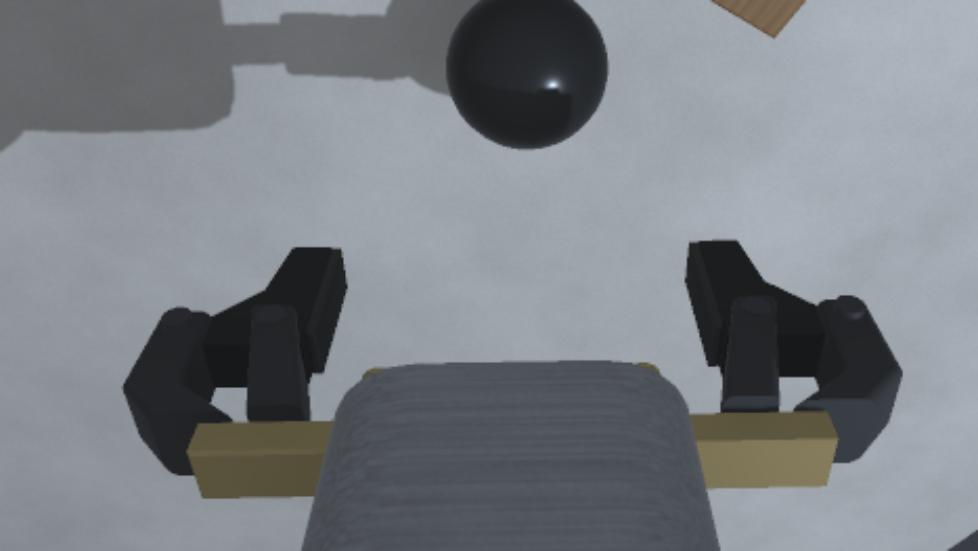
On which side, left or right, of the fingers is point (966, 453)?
Right.
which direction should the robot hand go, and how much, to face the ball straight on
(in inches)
Right: 0.1 in; up: 0.8 in.
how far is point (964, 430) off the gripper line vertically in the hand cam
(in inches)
Down: 6.5 in.
